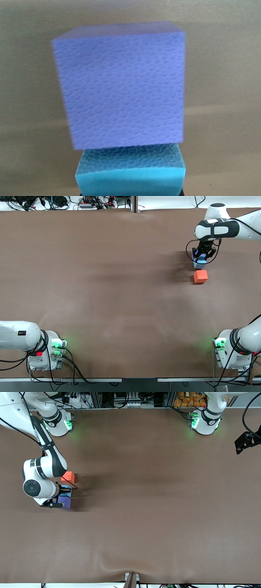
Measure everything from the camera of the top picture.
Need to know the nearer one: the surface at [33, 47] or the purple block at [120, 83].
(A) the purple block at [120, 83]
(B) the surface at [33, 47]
A
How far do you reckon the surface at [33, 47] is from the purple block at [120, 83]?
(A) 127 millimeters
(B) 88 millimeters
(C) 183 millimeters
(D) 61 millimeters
B
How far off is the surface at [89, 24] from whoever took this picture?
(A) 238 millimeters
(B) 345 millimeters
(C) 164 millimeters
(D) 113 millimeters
C
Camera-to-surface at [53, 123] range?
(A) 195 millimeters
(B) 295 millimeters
A
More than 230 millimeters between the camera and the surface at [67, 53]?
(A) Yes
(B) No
B
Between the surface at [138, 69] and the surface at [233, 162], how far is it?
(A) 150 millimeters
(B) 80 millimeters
A
